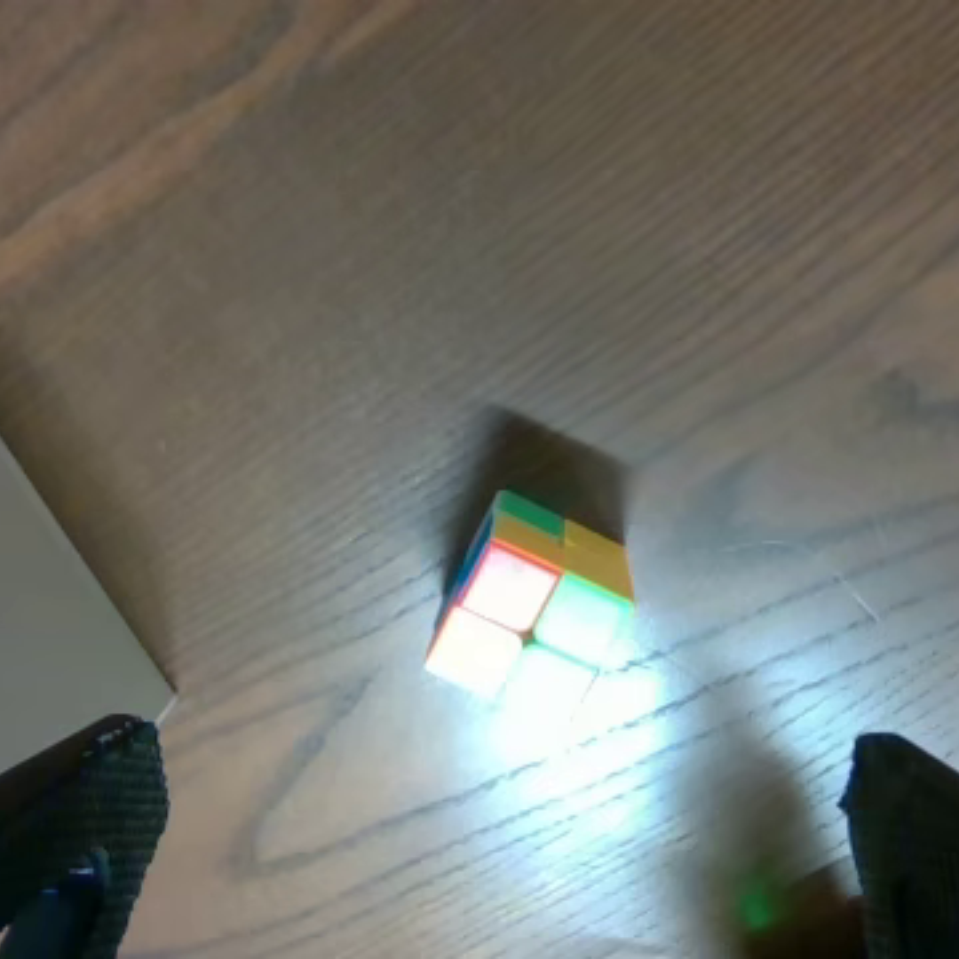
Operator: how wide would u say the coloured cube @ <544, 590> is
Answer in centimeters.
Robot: ~5.3 cm
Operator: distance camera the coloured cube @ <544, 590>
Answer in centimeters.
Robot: ~26.2 cm
